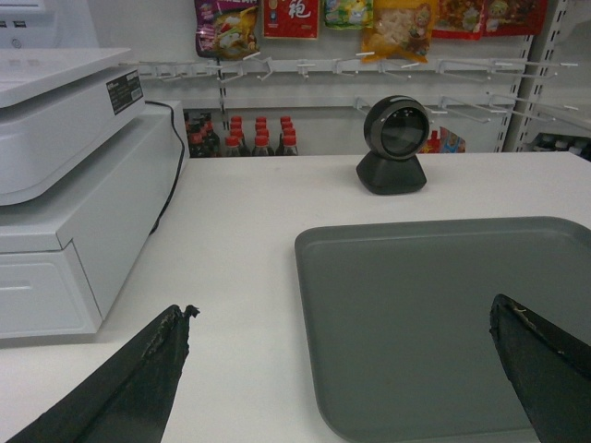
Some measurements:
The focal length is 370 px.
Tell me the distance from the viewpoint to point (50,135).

Roughly 10.8 inches

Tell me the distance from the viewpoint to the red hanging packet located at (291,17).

Roughly 38.0 inches

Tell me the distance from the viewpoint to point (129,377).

Roughly 2.8 inches

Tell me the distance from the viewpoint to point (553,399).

Roughly 3.1 inches

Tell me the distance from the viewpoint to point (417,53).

Roughly 39.8 inches

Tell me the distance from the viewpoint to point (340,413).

Roughly 10.0 inches

